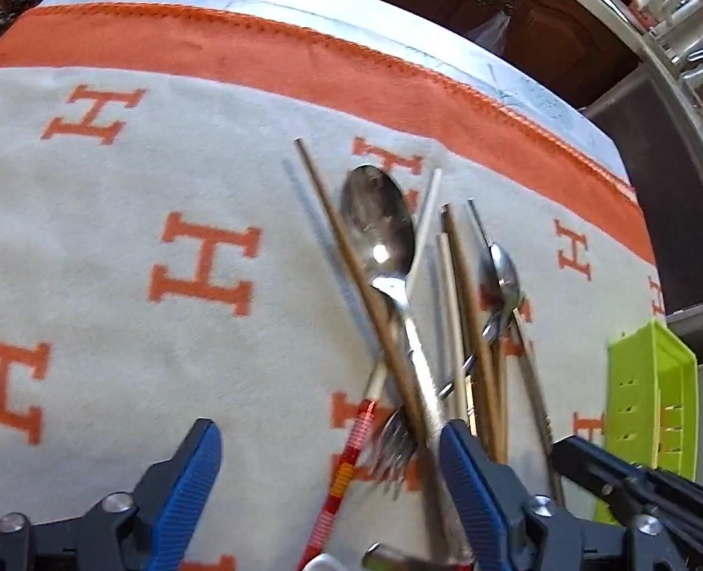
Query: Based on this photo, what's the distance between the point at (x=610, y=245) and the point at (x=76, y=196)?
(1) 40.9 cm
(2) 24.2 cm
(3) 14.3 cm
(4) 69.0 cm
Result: 1
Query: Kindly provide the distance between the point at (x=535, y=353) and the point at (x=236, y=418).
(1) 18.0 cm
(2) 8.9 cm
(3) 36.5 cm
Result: 1
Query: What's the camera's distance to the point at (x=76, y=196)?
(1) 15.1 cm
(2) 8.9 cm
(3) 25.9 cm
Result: 1
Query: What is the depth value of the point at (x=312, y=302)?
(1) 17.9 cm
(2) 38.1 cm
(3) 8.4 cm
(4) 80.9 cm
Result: 1
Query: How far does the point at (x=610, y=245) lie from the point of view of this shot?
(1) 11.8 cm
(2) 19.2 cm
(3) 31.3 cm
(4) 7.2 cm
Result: 3
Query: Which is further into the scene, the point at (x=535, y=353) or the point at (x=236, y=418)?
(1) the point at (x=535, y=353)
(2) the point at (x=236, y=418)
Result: 1
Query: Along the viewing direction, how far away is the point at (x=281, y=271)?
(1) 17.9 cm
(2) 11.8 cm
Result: 1
